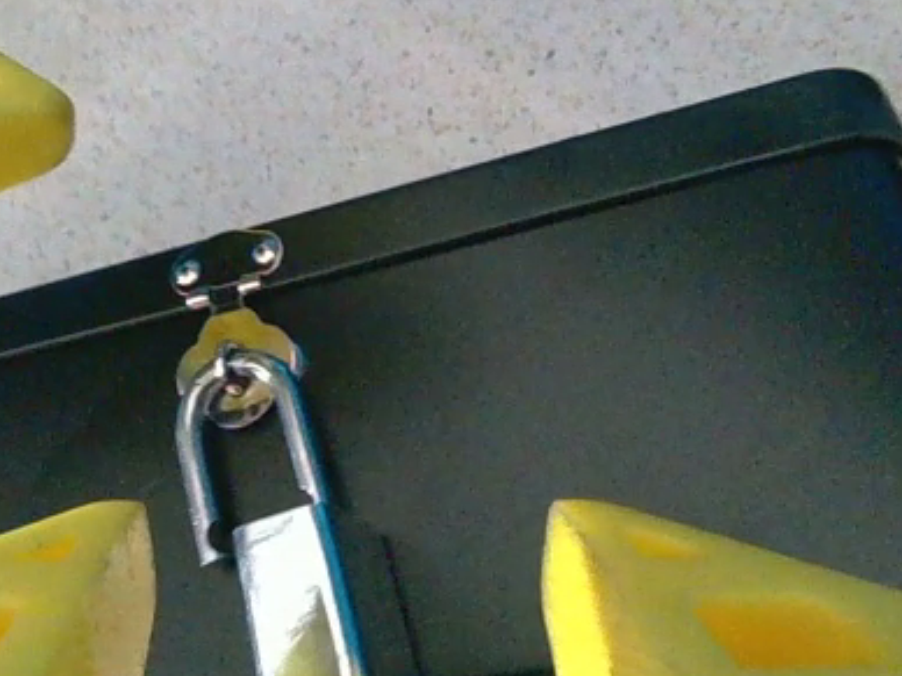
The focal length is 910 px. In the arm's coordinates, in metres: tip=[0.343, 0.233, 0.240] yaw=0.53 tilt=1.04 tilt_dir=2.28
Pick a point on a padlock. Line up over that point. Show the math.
Padlock: at (326, 628)
Spot straight below the gripper: (449, 617)
Gap right in the image ≈ -0.013 m
Gap up in the image ≈ -0.003 m
Image right, in the arm's axes = (cos(yaw), sin(yaw)) = (cos(0.53), sin(0.53)) = (0.863, 0.506)
Image up, in the arm's axes = (-sin(yaw), cos(yaw)) = (-0.506, 0.863)
Move = gap right * image right + gap up * image up = -0.013 * (0.863, 0.506) + (-0.003) * (-0.506, 0.863) = (-0.010, -0.009) m
New position = tip + move = (0.343, 0.233) + (-0.010, -0.009) = (0.333, 0.224) m
Distance to move = sqrt((-0.010)^2 + (-0.009)^2) = 0.013 m
Lined up already (within 0.02 m)? 0.013 < 0.02, so yes
